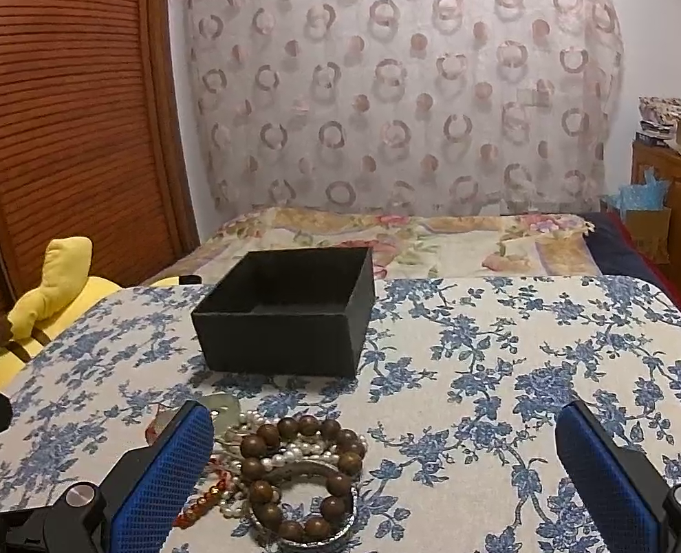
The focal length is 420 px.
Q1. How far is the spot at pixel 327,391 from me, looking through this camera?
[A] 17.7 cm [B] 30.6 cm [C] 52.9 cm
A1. B

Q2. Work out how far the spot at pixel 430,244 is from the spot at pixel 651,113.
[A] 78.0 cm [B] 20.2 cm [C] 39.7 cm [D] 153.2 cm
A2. D

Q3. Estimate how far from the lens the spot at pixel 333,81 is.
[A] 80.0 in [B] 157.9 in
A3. A

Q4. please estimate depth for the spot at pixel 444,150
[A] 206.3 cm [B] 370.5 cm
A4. A

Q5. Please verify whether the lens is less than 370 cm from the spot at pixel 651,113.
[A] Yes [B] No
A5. A

